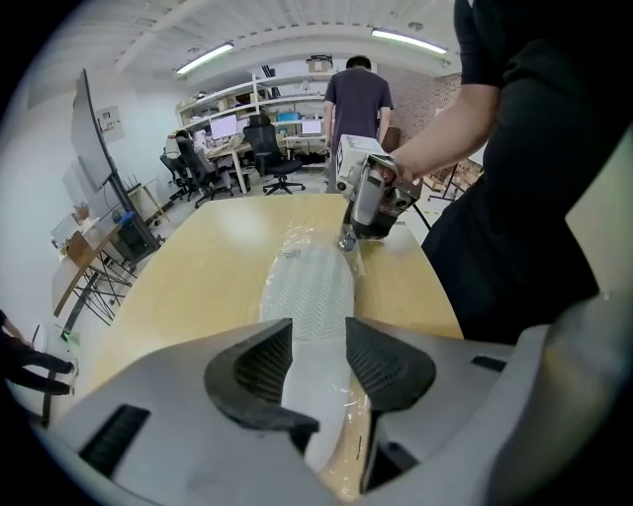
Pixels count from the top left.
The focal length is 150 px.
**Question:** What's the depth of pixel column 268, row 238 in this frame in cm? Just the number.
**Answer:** 29.3

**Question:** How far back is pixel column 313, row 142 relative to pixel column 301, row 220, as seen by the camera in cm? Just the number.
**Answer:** 225.8

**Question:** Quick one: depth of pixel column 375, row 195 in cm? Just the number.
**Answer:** 18.1

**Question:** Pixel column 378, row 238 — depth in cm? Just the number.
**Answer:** 24.9

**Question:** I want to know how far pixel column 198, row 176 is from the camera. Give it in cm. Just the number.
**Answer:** 178.2

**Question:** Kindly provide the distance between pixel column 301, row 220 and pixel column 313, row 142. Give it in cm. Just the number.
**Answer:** 300.7

